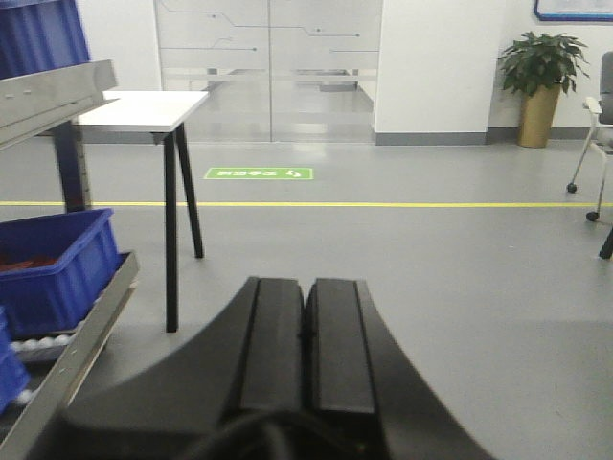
Seen from the camera, the spot at (388, 294) lies at a depth of 1.85 meters.
Relative to the camera, the spot at (45, 296) sits at a depth of 1.05 meters.
In camera coordinates, the spot at (295, 211) has a depth of 2.61 meters.
Between the spot at (157, 132) and the spot at (388, 182), the one that comes first in depth is the spot at (157, 132).
In the comparison between the spot at (174, 287) and the spot at (611, 279), the closer to the camera is the spot at (174, 287).
The Euclidean distance from the spot at (388, 182) to the spot at (388, 294) measures 1.37 meters.
